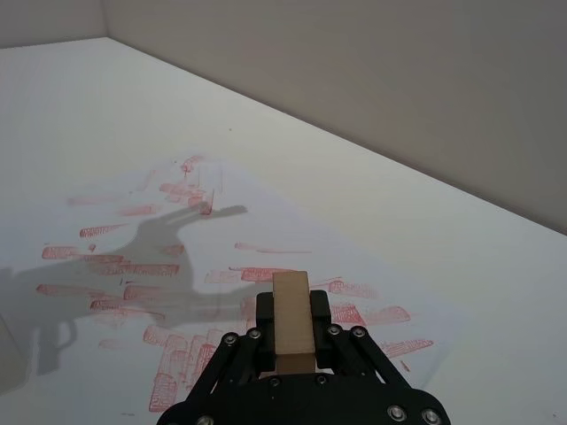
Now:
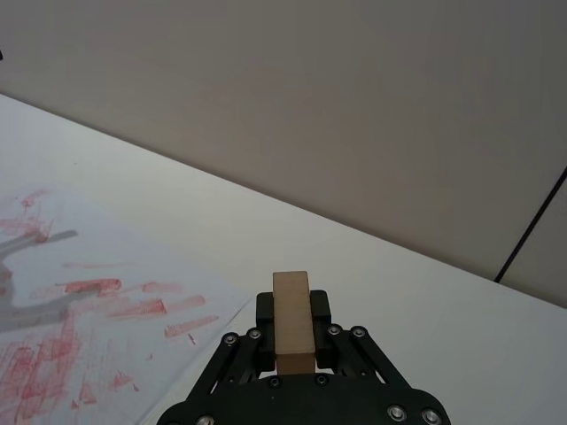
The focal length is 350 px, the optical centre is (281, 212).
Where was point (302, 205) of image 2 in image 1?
[498, 200]
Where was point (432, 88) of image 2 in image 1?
out of view
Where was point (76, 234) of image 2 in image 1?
[246, 210]
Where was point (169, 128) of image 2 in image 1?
[330, 95]
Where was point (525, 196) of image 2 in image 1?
out of view
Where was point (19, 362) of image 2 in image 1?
[206, 364]
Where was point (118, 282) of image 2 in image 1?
hidden
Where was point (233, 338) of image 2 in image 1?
on the gripper
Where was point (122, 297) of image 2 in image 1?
hidden
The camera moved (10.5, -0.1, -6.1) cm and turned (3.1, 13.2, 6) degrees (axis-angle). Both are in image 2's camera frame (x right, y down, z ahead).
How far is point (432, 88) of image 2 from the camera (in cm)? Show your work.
In image 1: out of view, so can't triangulate
Depth: about 31.2 cm
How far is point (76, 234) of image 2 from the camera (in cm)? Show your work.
In image 1: (246, 210)
Lens distortion: small
With the camera's turn undone = (246, 210) rotated by (-3.1, -13.2, -6) degrees = (162, 238)
Shift in x = 162 - 76 = 86 px
Pixels from centre = 162 - 281 = -119 px
Depth = (focal length * move right - pixels from centre * move ahead) / shift = (350 * 10.5 - (-119) * (-6.1)) / 86 = (3675 - 725.9) / 86 = 2949.1 / 86 = 34.3 cm
